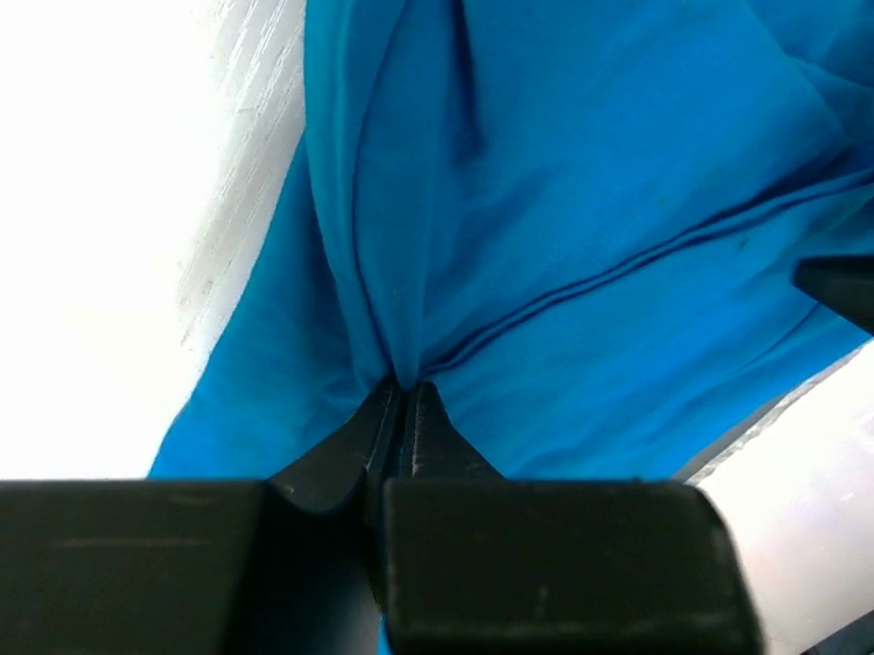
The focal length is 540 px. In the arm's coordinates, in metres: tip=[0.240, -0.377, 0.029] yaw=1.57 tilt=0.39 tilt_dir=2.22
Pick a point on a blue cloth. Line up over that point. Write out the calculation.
Blue cloth: pixel (546, 246)
Where the gripper would land: (398, 372)
Error right in the image: about 0.041 m
Error up in the image: about 0.036 m
Image right, in the arm's axes = (cos(yaw), sin(yaw)) = (cos(1.57), sin(1.57)) = (0.001, 1.000)
Image up, in the arm's axes = (-sin(yaw), cos(yaw)) = (-1.000, 0.001)
Move = error right * image right + error up * image up = 0.041 * (0.001, 1.000) + 0.036 * (-1.000, 0.001) = (-0.036, 0.041) m
Target = tip + move = (0.240, -0.377) + (-0.036, 0.041) = (0.204, -0.336) m
Length of the move = sqrt((-0.036)^2 + 0.041^2) = 0.055 m
Lined up to begin with (within 0.02 m)? 0.055 >= 0.02, so no
